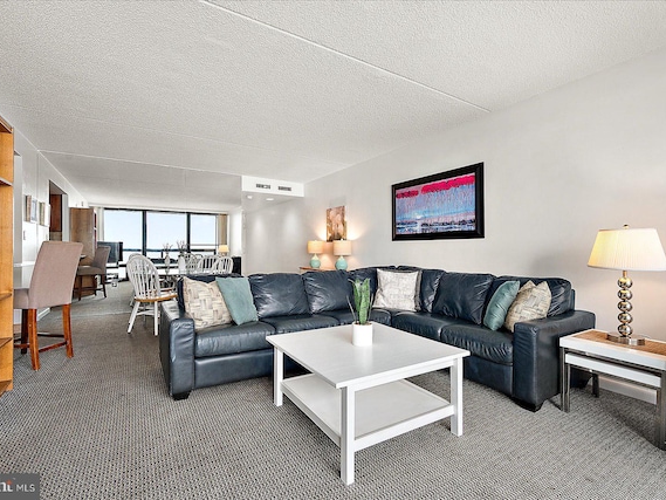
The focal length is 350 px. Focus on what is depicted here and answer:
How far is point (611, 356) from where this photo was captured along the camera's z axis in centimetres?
206

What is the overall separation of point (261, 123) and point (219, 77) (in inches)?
41.6

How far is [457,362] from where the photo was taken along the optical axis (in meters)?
1.98

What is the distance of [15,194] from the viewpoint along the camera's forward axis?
4.09m

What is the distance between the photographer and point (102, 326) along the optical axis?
4.61 meters

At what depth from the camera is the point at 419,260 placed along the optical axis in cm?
446

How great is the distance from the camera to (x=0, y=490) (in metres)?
1.47

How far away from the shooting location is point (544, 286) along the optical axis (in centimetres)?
262

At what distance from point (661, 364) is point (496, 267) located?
1.75 metres

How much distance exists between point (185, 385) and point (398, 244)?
3.22m

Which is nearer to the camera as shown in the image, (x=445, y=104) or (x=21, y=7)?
(x=21, y=7)

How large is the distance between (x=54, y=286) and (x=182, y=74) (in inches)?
88.0

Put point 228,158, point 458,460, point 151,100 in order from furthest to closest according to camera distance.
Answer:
point 228,158 → point 151,100 → point 458,460

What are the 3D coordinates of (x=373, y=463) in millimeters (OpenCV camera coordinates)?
(201, 1043, 1702)

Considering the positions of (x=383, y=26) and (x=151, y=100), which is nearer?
(x=383, y=26)

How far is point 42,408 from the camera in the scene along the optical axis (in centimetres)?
227

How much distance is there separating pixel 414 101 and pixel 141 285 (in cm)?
380

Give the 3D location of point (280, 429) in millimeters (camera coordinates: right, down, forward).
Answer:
(-305, 1039, 2016)

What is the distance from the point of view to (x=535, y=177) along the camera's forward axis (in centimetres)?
321

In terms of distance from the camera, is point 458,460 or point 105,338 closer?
point 458,460

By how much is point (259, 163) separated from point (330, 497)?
4.96 m

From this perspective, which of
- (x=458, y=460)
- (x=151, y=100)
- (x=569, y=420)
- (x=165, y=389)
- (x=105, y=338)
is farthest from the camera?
(x=105, y=338)

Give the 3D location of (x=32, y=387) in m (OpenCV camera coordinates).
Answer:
(-2.25, 1.03, 2.61)
